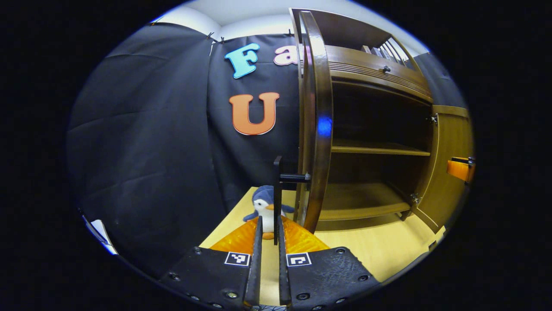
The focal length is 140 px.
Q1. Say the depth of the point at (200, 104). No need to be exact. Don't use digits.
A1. Sixty-five centimetres

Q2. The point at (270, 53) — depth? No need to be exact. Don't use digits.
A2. Sixty-six centimetres

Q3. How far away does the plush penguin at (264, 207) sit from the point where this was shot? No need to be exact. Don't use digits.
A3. Forty centimetres

